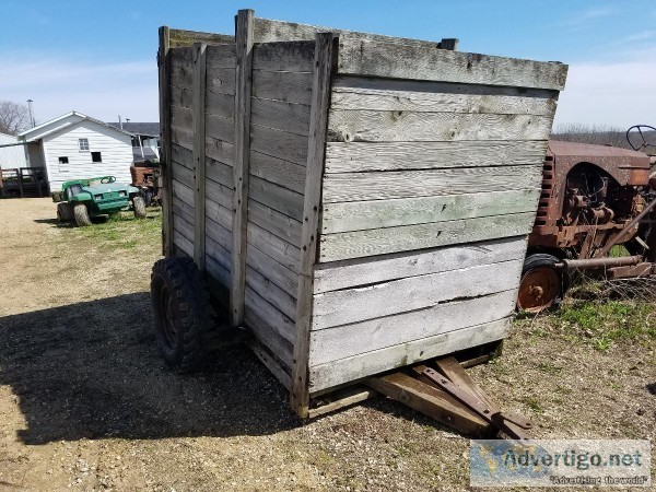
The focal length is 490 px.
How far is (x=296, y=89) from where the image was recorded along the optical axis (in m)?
3.13

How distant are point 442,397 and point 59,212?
554 inches

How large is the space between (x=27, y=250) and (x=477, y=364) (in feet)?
32.5

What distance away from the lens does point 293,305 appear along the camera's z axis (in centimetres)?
348

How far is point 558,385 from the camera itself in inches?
175

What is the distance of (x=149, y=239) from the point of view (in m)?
11.2

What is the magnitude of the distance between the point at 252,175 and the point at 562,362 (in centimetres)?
355

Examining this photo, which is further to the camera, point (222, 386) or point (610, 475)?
point (222, 386)

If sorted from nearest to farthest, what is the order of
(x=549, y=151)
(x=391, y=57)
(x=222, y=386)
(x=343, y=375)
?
(x=391, y=57), (x=343, y=375), (x=222, y=386), (x=549, y=151)

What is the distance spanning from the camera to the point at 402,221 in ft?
11.3

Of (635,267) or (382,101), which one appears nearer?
(382,101)

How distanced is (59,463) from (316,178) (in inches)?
105

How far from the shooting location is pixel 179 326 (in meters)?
4.14

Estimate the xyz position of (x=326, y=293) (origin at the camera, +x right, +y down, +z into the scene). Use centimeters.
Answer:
(-1, 32, 329)

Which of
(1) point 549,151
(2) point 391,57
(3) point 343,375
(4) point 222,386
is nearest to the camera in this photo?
(2) point 391,57

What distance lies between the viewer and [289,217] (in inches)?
133

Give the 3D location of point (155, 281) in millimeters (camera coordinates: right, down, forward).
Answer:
(-1657, 342, 4727)

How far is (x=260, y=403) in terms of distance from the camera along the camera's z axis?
13.4 ft

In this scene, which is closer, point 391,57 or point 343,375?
point 391,57

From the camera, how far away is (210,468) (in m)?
3.35

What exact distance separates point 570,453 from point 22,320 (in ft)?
20.0

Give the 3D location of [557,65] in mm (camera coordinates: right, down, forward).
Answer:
(1740, -1374, 3730)

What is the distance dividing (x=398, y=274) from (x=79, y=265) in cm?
745
